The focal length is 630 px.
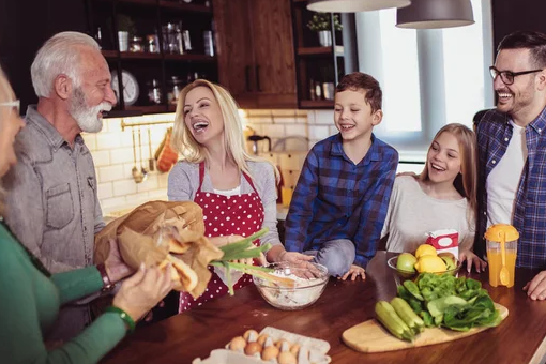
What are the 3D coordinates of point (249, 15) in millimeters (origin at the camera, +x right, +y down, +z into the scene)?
(-174, -1261, 4755)

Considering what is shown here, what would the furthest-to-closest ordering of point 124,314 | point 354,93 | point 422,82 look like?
point 422,82, point 354,93, point 124,314

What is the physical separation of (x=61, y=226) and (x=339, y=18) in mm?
2926

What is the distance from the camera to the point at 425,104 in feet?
14.8

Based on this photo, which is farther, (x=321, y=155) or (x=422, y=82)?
(x=422, y=82)

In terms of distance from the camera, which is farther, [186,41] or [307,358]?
[186,41]

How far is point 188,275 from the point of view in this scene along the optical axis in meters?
1.58

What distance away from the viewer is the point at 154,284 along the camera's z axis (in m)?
1.46

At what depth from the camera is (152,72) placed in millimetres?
4831

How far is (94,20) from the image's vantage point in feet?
14.3

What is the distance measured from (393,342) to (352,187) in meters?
1.10

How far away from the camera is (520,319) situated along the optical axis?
5.96 feet

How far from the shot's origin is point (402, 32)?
14.9 ft

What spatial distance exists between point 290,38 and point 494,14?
146cm

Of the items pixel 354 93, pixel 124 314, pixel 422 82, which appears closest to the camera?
pixel 124 314

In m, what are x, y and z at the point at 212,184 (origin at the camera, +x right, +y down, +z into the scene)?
(-0.26, 0.01, 2.72)

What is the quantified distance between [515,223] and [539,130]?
1.27 feet

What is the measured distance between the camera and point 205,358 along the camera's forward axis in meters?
1.65

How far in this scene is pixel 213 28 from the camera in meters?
4.95

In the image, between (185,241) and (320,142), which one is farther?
(320,142)

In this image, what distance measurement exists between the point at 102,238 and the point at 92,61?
0.61 metres

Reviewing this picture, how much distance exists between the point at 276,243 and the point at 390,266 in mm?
572

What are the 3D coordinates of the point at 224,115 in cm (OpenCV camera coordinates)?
(-21, -29, 272)
